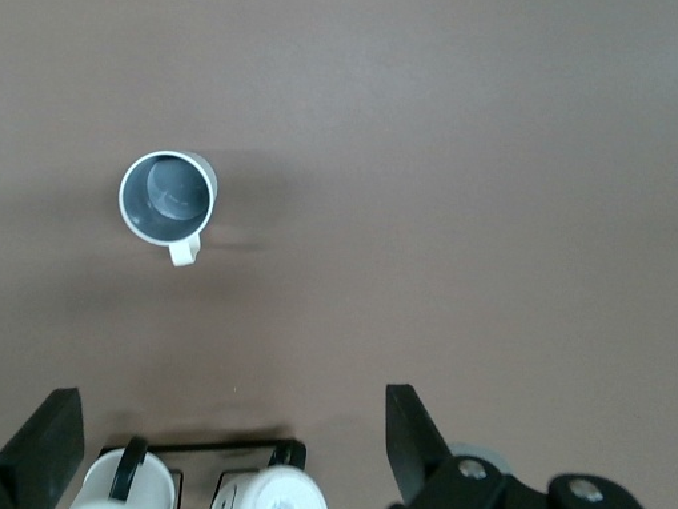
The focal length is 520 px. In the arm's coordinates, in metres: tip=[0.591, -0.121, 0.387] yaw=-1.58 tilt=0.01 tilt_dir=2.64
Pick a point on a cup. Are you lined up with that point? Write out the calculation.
Cup: at (168, 188)
Spot straight below the gripper: (256, 216)
Gap right in the picture ≈ -0.092 m
Gap up in the picture ≈ 0.032 m
Picture right, in the arm's axes = (cos(yaw), sin(yaw)) = (cos(-1.58), sin(-1.58)) = (-0.009, -1.000)
Picture up, in the arm's axes = (-sin(yaw), cos(yaw)) = (1.000, -0.009)
Move = gap right × picture right + gap up × picture up = -0.092 × (-0.009, -1.000) + 0.032 × (1.000, -0.009) = (0.033, 0.092) m
New position = tip + move = (0.591, -0.121) + (0.033, 0.092) = (0.624, -0.029) m
Distance to move = √(0.033² + 0.092²) = 0.098 m
Lined up (within 0.02 m)? 0.098 ≥ 0.02, so no
